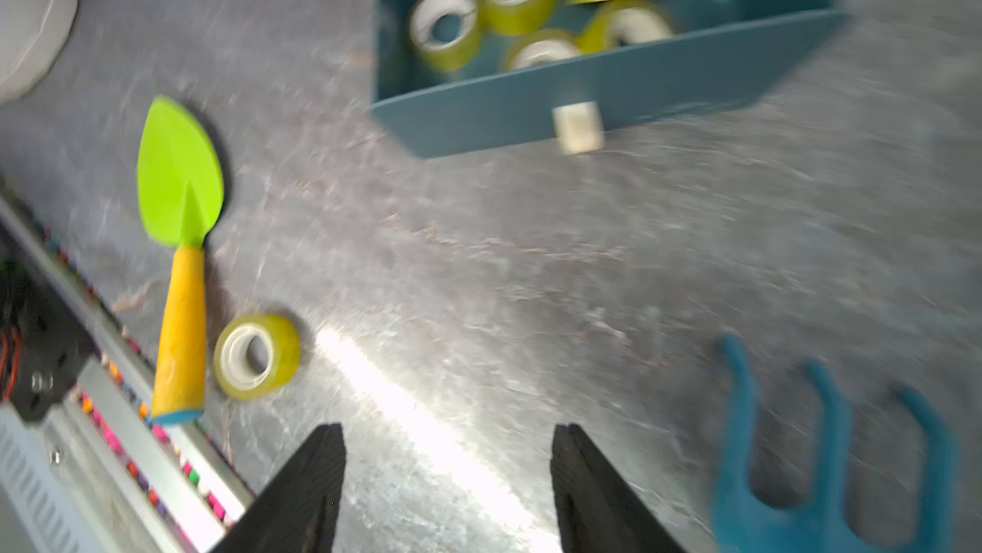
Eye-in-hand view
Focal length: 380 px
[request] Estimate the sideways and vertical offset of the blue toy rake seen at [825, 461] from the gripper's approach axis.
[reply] Right: 148 mm / down: 52 mm
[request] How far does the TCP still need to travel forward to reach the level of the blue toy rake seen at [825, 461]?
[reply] 34 mm
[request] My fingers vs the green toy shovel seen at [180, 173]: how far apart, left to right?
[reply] Left: 191 mm
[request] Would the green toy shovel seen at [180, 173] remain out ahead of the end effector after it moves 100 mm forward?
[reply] Yes
